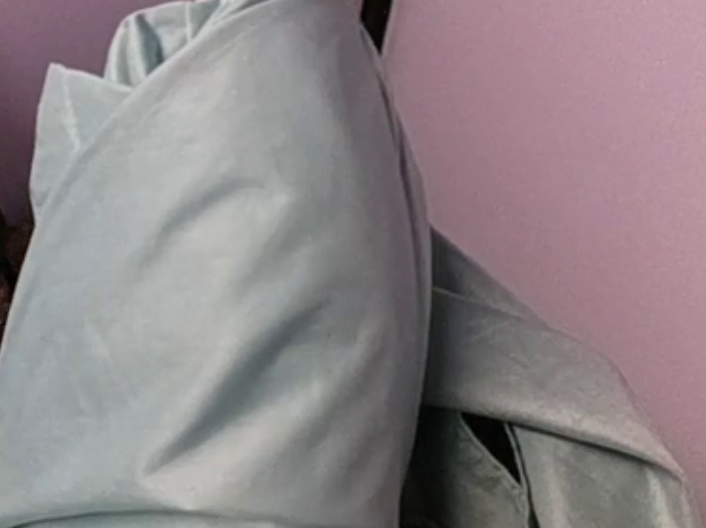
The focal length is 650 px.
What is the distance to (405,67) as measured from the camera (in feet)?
2.830

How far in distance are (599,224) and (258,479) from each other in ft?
2.037

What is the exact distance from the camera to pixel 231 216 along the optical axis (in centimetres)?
6.7

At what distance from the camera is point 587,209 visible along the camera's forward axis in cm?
63.6

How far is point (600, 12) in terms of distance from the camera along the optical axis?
0.583 meters

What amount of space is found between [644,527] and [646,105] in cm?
55.6

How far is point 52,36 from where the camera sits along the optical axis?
678mm

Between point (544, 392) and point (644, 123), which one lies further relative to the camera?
point (644, 123)

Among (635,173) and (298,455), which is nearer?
(298,455)

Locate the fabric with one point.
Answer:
(207, 362)

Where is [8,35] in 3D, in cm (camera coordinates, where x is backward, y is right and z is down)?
(-64.7, -39.1, -27.4)

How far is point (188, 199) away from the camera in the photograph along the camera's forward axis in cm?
6.7

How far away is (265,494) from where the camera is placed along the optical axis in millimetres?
63

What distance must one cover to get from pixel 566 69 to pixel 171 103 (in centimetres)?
64.3

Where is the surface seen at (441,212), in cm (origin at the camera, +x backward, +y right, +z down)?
(-83.4, 11.5, -6.6)

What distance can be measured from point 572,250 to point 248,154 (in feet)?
2.097

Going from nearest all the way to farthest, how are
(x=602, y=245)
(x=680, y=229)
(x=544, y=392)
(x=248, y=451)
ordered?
(x=248, y=451), (x=544, y=392), (x=680, y=229), (x=602, y=245)

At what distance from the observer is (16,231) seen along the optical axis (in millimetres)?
746
